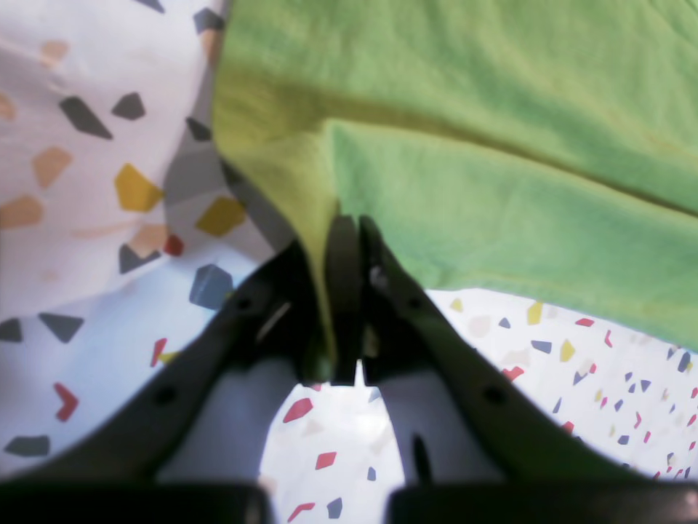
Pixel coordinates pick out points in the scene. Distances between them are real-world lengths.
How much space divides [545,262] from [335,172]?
11.7 cm

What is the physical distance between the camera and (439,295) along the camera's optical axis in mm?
160

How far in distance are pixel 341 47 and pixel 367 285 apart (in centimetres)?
7.7

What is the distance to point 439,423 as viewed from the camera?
72 millimetres

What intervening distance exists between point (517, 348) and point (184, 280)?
156 mm

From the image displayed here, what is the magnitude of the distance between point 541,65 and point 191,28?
0.425ft

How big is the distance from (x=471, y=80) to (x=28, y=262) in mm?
151

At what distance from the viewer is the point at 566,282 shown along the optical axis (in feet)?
0.649

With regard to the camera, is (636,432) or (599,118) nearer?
(599,118)

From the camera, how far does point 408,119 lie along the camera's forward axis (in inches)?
5.22

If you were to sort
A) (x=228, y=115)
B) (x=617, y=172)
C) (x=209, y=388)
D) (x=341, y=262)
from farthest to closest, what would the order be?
(x=617, y=172)
(x=228, y=115)
(x=341, y=262)
(x=209, y=388)

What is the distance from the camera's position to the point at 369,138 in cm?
12.4

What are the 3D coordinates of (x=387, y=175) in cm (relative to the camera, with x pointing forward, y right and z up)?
(12.8, 1.2, 2.8)

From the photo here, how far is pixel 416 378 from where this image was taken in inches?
3.13

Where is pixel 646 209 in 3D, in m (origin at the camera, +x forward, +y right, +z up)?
(0.196, 0.144, 0.025)

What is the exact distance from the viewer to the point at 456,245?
148mm

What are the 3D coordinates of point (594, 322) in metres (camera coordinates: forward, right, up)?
(0.220, 0.134, -0.033)

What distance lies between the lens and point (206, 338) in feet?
0.253

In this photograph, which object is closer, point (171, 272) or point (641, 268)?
point (171, 272)

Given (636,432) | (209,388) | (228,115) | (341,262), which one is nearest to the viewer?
(209,388)

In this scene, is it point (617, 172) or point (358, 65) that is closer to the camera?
point (358, 65)

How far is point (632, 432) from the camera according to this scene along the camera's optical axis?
0.859 ft
